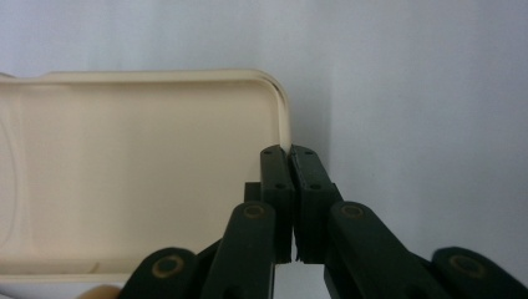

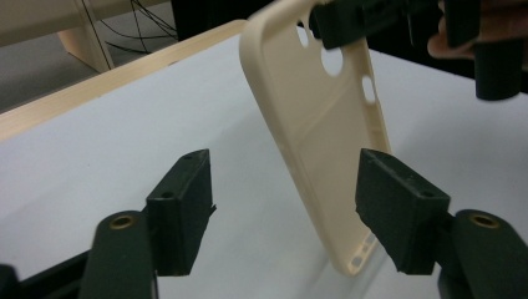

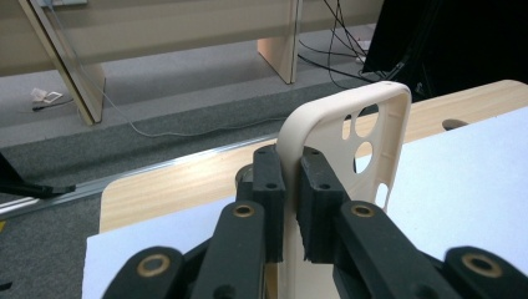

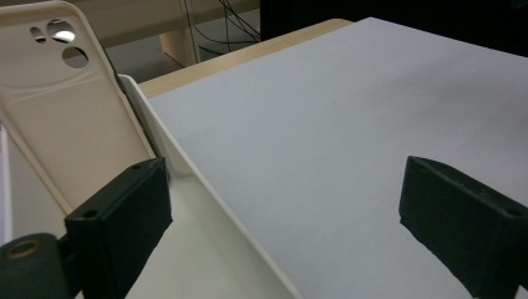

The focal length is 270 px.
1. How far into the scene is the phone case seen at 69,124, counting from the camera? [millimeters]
Depth: 224mm.
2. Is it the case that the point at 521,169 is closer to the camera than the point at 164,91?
Yes.
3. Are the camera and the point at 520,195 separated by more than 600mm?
No.
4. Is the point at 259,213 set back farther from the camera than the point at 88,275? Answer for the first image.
No.
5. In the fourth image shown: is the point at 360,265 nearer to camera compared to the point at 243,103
Yes.
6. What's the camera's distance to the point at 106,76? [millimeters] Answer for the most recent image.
That's 237mm.
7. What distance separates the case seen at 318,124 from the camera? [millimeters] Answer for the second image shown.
Around 154mm.
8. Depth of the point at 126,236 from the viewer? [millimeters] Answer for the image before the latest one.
It's roughly 288mm from the lens.
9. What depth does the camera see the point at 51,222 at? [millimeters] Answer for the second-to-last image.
Roughly 1083mm.
